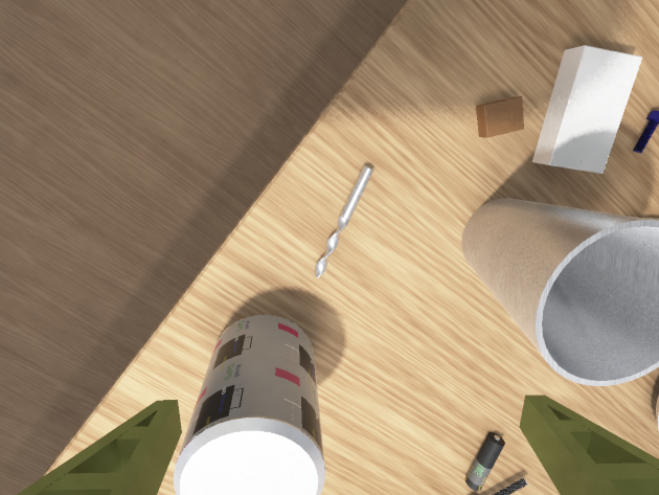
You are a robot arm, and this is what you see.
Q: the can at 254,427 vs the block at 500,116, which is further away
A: block
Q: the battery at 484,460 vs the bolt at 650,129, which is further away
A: battery
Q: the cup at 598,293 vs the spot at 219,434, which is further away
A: cup at 598,293
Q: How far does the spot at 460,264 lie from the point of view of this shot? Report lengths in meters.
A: 0.291
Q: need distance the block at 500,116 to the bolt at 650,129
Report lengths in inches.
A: 4.3
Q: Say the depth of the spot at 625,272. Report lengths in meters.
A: 0.222
